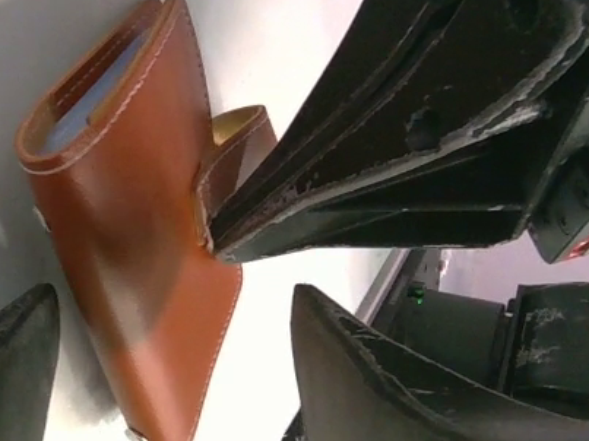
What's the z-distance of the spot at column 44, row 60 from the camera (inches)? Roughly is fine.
I'd say 5 in.
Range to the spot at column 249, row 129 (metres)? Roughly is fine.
The depth is 0.19 m.
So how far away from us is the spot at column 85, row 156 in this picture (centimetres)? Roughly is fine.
Its depth is about 11 cm.
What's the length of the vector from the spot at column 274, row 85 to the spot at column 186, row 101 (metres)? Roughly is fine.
It comes to 0.09 m.
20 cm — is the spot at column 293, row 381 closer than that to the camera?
no
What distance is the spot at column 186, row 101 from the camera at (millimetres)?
It's 155 mm away.
